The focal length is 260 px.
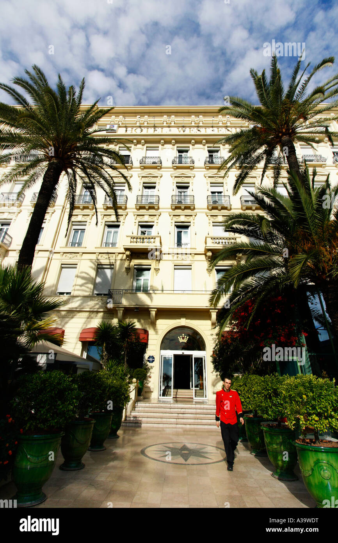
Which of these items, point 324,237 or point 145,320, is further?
point 145,320

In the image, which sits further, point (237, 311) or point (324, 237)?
point (237, 311)

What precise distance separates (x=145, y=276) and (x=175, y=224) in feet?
14.8

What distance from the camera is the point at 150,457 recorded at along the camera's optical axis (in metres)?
6.07

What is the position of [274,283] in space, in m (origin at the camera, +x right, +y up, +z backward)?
(3.50, -0.40, -8.61)

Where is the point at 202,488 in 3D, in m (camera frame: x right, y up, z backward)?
(0.56, -3.64, -4.36)

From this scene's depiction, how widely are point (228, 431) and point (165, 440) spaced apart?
324 centimetres

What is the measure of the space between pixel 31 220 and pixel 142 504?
27.9ft

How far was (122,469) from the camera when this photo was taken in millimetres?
5145

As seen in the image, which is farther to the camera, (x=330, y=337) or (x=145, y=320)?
(x=145, y=320)

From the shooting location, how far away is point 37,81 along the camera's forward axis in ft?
33.8

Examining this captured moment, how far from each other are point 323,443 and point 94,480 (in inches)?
148

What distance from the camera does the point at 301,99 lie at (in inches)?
418

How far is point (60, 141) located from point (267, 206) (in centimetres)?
808

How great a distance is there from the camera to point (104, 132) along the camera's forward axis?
77.3ft

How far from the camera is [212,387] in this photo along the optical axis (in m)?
14.6

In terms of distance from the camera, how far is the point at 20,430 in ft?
12.2

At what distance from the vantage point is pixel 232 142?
1288 cm

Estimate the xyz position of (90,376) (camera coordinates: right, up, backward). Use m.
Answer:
(-1.96, -2.62, -6.46)

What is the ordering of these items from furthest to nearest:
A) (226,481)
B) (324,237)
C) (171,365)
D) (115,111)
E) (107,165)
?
(115,111) > (171,365) > (107,165) > (324,237) > (226,481)

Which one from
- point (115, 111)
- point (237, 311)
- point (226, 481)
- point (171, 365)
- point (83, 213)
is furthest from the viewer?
point (115, 111)

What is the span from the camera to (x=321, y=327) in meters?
9.23

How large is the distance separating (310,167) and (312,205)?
55.9 ft
